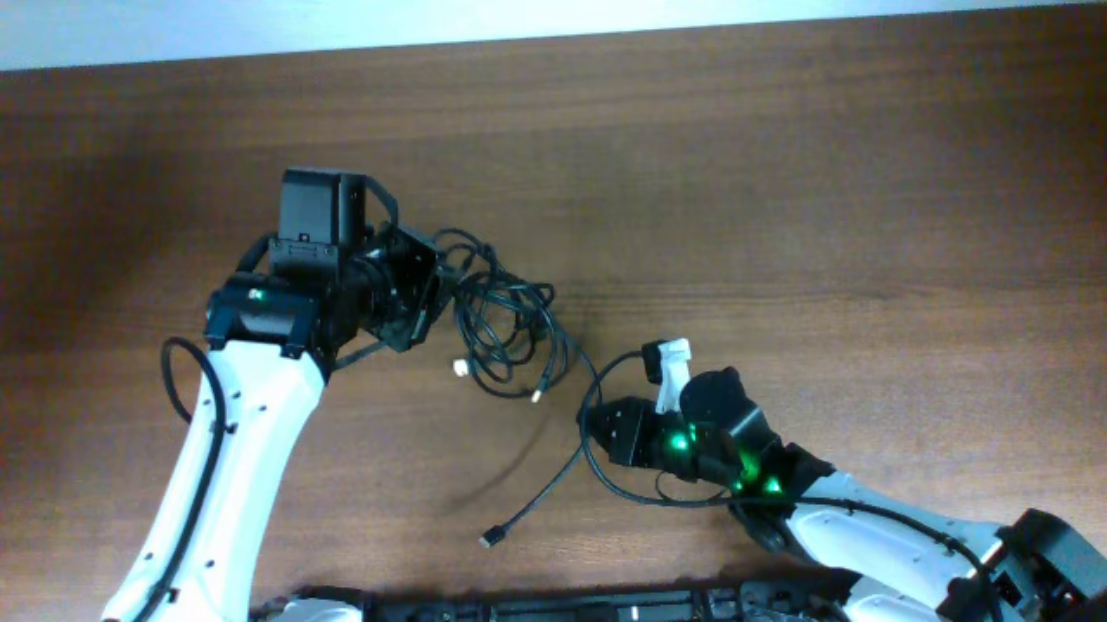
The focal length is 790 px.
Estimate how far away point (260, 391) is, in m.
0.477
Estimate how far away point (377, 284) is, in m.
0.625
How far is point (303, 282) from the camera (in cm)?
52.2
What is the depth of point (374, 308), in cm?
63.6
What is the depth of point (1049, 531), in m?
0.459
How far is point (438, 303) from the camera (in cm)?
69.3
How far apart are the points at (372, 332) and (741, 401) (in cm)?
32.4
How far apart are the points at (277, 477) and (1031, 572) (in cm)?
46.7
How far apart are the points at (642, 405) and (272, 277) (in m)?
0.368
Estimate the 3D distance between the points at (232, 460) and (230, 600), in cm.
7.6
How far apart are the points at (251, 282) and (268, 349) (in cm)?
5.6
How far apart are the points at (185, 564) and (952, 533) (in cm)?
46.0
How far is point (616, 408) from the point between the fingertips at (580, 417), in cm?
5.7
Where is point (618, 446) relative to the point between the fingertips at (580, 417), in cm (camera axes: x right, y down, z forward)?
3.4, 1.6, -8.8
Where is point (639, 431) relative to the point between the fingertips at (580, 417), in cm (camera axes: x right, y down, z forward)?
5.3, 0.0, -9.5
